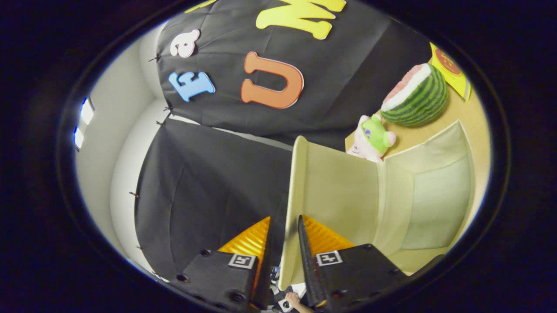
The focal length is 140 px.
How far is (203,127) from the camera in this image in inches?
38.43

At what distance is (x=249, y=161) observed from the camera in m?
0.94

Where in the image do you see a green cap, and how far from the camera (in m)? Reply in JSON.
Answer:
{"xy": [374, 137], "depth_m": 0.394}

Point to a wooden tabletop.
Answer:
(468, 115)

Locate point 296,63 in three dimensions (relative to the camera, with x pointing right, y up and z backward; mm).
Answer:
(55, 479, -461)

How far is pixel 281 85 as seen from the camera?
59.2 cm

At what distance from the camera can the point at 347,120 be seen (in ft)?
2.17

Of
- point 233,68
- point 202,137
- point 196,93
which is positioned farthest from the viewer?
point 202,137

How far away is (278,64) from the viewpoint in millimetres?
482

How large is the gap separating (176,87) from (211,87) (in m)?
0.38

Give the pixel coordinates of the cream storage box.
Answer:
(439, 200)

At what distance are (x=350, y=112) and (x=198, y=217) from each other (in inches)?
45.13

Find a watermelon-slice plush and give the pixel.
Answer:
(415, 98)

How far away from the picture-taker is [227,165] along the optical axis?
36.49 inches

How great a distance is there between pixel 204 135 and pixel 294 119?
0.70 m

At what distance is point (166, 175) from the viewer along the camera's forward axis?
79.5 cm

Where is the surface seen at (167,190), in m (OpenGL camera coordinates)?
(-0.819, -0.231, -0.745)

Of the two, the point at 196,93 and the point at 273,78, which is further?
the point at 196,93

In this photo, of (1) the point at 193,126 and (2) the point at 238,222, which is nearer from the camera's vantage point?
(2) the point at 238,222

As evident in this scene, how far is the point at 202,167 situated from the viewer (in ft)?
2.99

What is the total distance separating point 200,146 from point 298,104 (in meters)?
0.78

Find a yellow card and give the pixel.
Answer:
(452,71)
